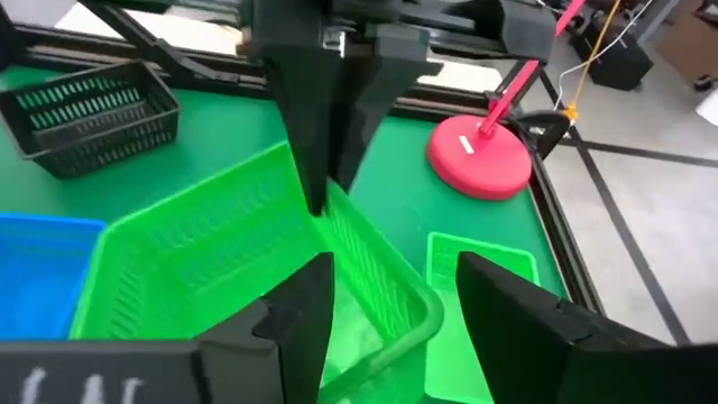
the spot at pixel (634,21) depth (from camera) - 2.525 m
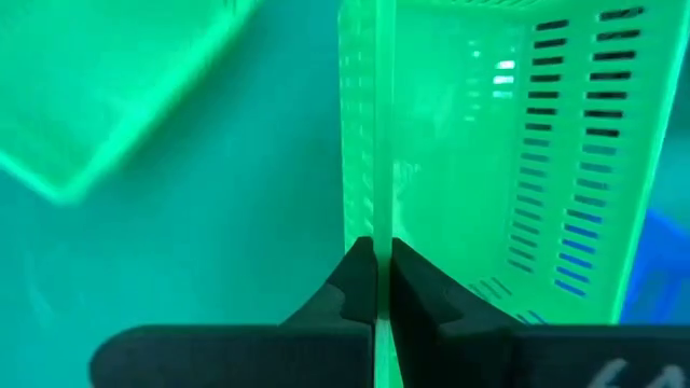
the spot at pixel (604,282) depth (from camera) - 0.154 m
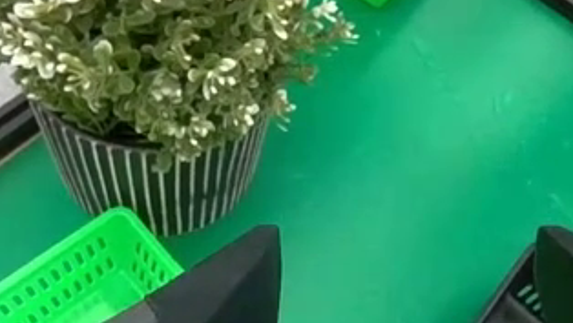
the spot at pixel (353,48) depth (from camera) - 0.492 m
